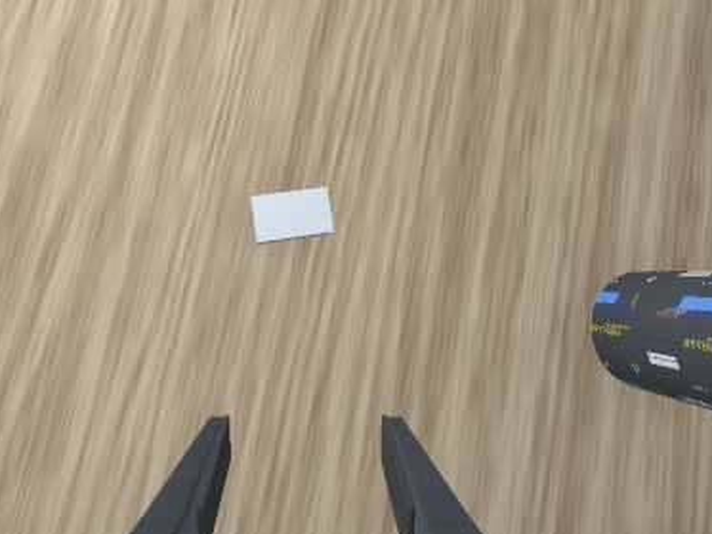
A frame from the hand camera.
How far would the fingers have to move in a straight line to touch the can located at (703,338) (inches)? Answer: 8.5 in
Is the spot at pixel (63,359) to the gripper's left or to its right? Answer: left
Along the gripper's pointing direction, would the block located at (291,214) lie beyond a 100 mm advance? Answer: yep
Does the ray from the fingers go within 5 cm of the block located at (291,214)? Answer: yep
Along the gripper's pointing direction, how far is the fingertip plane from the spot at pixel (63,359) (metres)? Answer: 0.140 m
